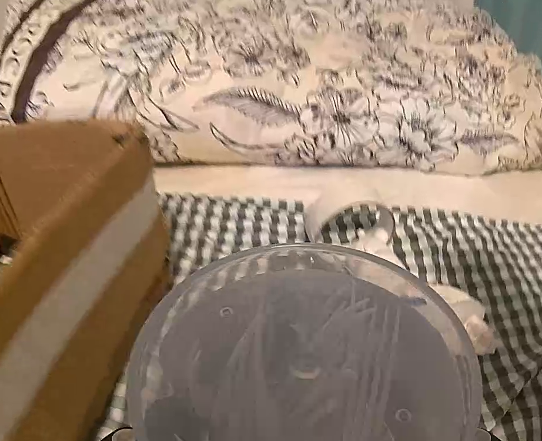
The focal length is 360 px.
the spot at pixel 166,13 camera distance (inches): 18.8
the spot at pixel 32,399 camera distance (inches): 5.4
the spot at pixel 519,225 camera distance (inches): 15.2
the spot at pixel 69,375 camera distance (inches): 6.6
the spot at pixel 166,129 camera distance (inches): 17.7
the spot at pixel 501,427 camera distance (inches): 7.8
